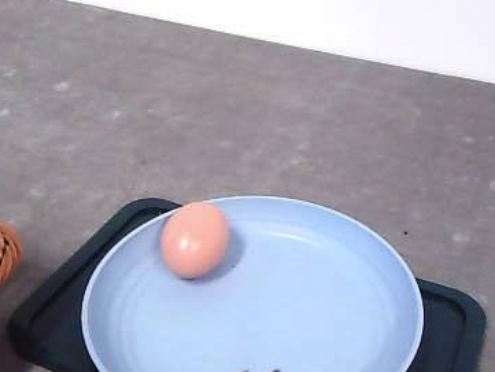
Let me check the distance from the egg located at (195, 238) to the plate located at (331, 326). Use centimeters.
10.1 centimeters
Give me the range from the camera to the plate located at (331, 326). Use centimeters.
38.3 centimeters
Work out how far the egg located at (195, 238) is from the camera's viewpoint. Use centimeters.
39.2 centimeters
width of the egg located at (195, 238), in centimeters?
5.1 centimeters
